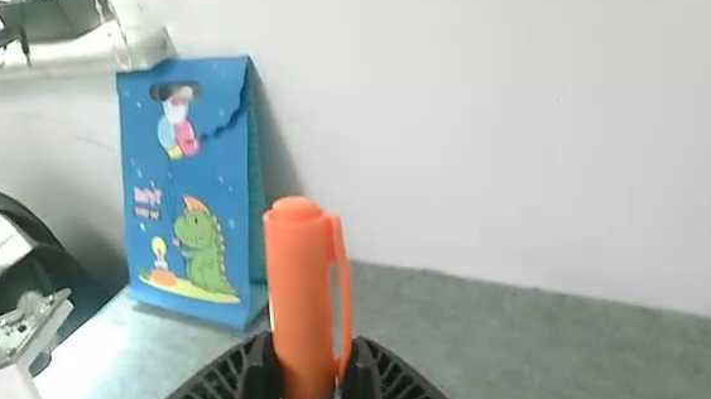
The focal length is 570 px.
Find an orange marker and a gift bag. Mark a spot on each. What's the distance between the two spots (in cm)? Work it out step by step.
Orange marker: pixel (304, 285), depth: about 11.0 cm
Gift bag: pixel (195, 190), depth: about 60.0 cm
Difference in the image plane: about 17.1 cm
Depth difference = 60.0 - 11.0 = 49.0 cm
Distance = sqrt(difference in the image plane^2 + depth difference^2) = sqrt(17.1^2 + 49.0^2) = 51.9 cm
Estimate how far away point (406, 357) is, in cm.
50.6
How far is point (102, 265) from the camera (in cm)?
100.3
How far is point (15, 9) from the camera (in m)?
0.680
